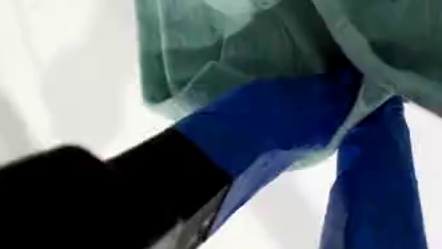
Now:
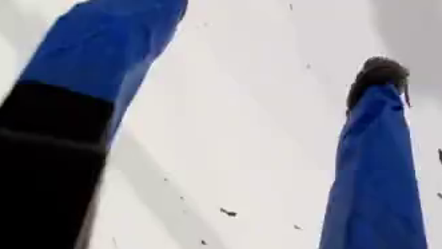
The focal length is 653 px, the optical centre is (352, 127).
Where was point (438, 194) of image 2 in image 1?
out of view
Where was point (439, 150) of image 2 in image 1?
out of view
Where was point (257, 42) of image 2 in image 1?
out of view
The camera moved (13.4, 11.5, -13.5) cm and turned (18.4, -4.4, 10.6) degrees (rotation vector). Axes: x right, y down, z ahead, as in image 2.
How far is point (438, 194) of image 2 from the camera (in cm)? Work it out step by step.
In image 1: out of view, so can't triangulate
Depth by eye: about 26.9 cm
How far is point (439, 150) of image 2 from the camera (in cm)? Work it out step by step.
In image 1: out of view, so can't triangulate
Depth by eye: about 26.3 cm
